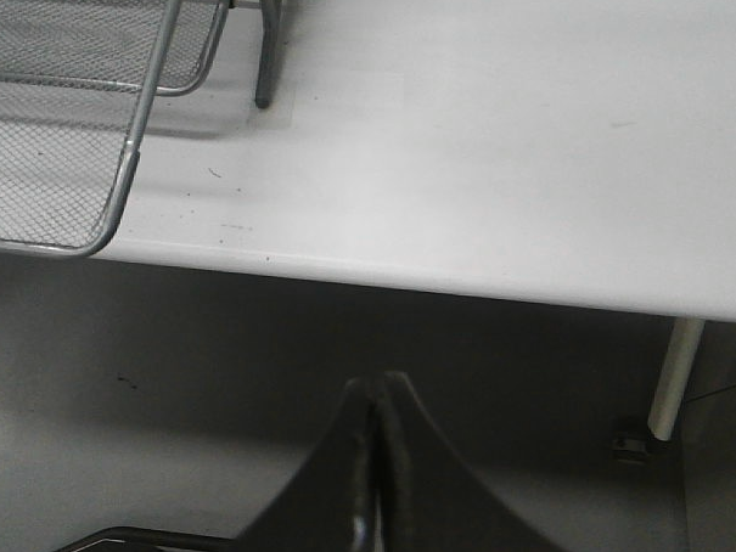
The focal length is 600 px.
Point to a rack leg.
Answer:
(267, 57)

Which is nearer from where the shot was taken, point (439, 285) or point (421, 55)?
point (439, 285)

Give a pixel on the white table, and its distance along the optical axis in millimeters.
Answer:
[495,140], 403 millimeters

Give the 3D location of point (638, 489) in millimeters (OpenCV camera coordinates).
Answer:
(448, 354, 1010)

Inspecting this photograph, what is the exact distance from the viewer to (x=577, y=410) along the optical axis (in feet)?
3.481

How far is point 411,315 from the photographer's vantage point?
112.7 centimetres

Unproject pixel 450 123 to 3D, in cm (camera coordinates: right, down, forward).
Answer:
(5.7, -10.5, 40.9)

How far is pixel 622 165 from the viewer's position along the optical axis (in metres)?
0.394

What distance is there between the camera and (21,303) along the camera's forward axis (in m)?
1.165

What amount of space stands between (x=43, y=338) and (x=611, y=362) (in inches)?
41.30

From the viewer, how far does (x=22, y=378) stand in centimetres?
111.7

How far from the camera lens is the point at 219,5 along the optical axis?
0.351m

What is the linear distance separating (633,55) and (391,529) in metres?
0.437

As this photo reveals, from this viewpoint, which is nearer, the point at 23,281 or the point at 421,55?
the point at 421,55

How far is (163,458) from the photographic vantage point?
1063mm

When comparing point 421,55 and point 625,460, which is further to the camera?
point 625,460

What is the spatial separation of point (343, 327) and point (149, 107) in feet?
2.791

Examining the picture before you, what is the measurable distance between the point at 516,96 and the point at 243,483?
853 millimetres

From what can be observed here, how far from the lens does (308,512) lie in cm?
7.0
